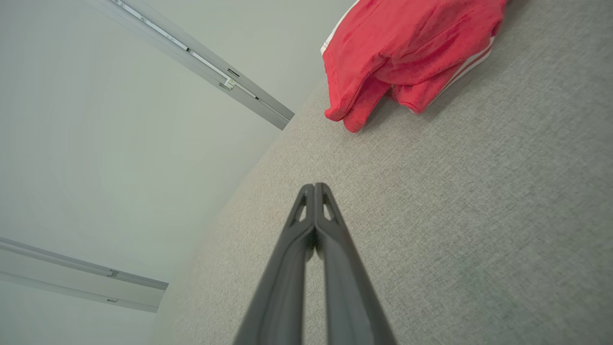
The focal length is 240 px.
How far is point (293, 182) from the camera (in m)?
0.31
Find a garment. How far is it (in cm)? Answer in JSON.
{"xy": [405, 44], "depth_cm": 16.5}
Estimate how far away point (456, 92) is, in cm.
19.1
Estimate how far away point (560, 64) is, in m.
0.14
